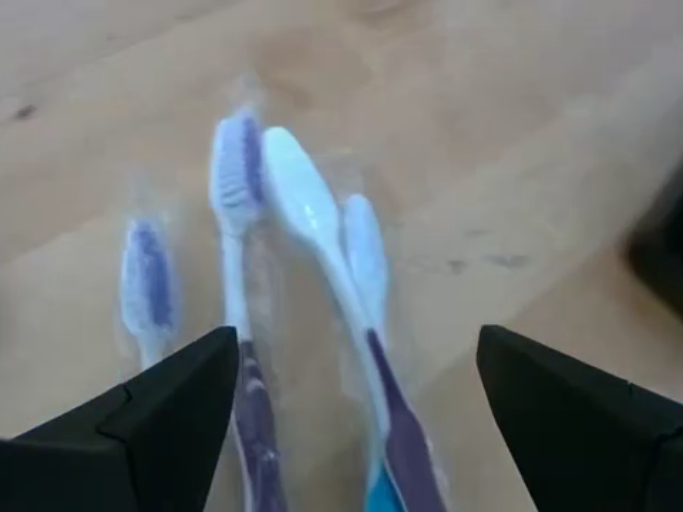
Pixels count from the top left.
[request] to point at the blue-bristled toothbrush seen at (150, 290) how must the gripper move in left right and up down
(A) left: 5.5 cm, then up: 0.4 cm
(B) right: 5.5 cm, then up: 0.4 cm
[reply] (A) left: 5.5 cm, then up: 0.4 cm
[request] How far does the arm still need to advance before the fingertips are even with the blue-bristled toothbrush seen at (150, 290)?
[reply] 2.0 cm
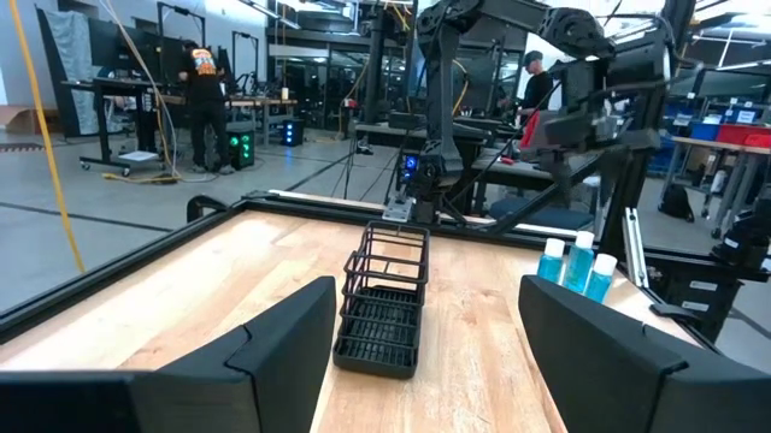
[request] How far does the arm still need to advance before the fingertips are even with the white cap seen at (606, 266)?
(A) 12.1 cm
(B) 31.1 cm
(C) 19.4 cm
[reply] (B) 31.1 cm
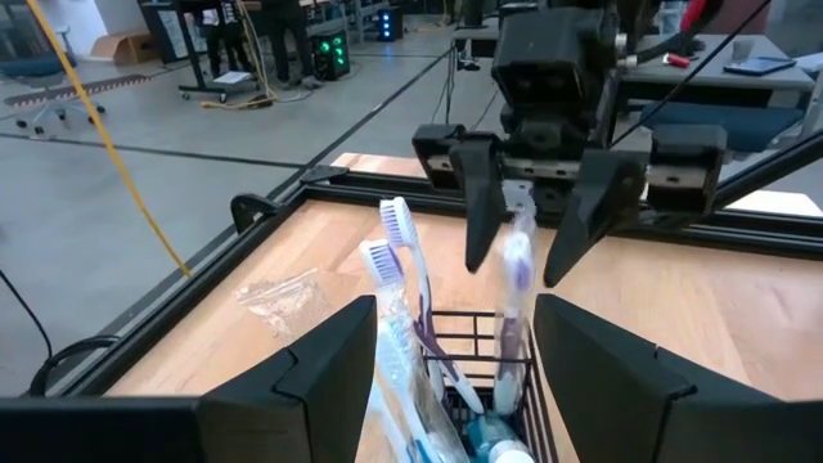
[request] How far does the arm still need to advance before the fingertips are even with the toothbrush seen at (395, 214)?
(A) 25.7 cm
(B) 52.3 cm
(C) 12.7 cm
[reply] (C) 12.7 cm
